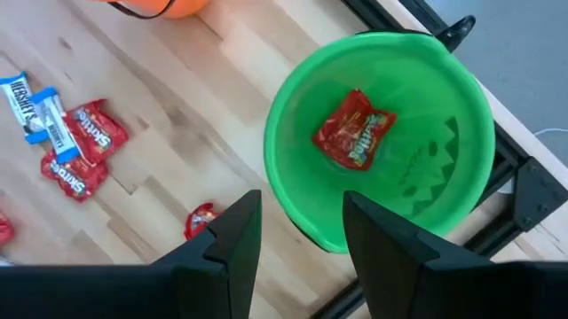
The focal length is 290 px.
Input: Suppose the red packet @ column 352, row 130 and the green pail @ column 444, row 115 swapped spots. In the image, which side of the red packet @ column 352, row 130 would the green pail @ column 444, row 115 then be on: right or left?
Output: Left
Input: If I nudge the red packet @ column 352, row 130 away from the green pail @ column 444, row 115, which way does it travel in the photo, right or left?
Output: Left
